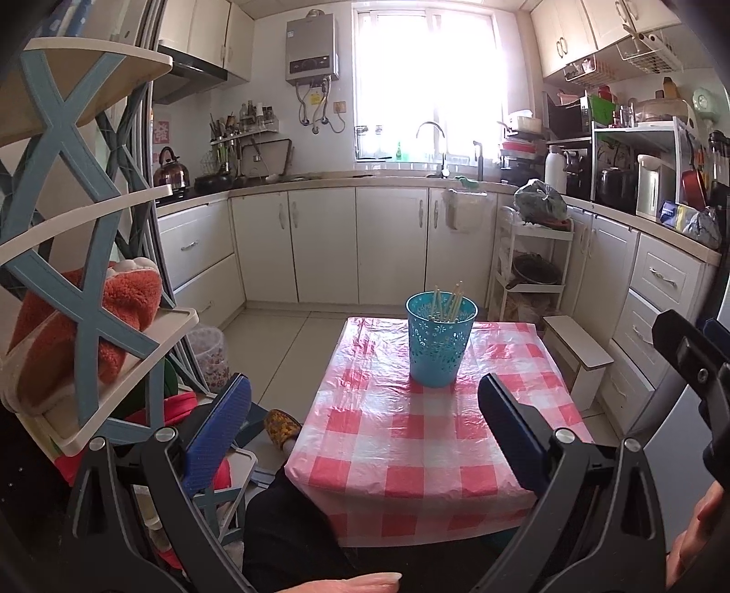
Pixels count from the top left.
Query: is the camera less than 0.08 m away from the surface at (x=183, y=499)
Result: yes
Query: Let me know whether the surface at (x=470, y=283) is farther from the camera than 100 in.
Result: no
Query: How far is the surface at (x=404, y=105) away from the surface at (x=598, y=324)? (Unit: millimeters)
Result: 1801
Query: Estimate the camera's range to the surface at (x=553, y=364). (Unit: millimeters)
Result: 547
